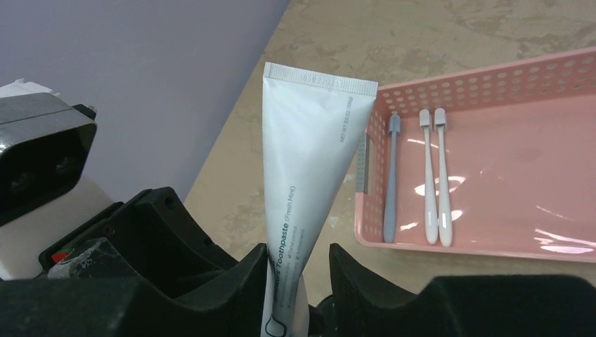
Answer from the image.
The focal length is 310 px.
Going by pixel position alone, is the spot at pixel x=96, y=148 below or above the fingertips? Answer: above
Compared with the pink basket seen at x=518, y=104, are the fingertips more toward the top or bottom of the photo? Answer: bottom
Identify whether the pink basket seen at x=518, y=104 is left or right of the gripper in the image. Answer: right
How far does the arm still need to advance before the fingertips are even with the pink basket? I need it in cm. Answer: roughly 26.0 cm
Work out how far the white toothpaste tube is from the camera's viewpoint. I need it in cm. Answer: roughly 12.1 cm
